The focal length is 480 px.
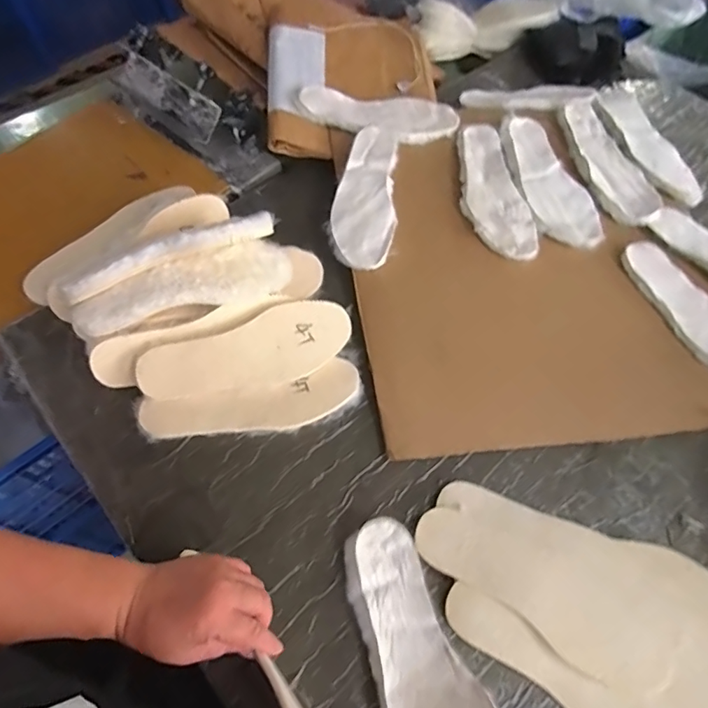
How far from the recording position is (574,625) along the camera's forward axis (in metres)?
0.479

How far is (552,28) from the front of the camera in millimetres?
935

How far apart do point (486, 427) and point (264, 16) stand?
0.833 meters

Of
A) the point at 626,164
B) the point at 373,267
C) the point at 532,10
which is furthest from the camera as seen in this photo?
the point at 532,10

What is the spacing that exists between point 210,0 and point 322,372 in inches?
30.25

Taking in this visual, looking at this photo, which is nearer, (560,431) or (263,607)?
(263,607)

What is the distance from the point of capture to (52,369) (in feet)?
2.018

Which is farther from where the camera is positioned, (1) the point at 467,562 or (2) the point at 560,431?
(2) the point at 560,431

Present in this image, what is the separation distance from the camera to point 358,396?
0.603 m

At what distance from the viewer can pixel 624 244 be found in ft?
2.334

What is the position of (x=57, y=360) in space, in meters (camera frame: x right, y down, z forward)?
(-0.379, 0.009, 0.621)

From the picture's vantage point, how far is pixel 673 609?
1.580ft

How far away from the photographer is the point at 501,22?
95.8cm

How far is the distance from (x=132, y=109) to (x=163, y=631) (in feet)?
2.867

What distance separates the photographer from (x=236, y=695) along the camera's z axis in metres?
0.450

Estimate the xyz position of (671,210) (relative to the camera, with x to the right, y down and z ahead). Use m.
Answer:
(0.479, -0.217, 0.731)

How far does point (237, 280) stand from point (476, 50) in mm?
765

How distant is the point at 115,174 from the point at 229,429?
51.2 centimetres

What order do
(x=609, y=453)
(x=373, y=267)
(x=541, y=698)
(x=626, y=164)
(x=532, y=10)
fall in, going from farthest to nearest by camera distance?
1. (x=532, y=10)
2. (x=626, y=164)
3. (x=373, y=267)
4. (x=609, y=453)
5. (x=541, y=698)

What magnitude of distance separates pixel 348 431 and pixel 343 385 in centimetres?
5.7

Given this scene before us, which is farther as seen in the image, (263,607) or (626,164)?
(626,164)

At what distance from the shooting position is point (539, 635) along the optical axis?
47.6 centimetres

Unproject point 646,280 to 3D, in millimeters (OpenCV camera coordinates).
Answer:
(412, -104, 684)
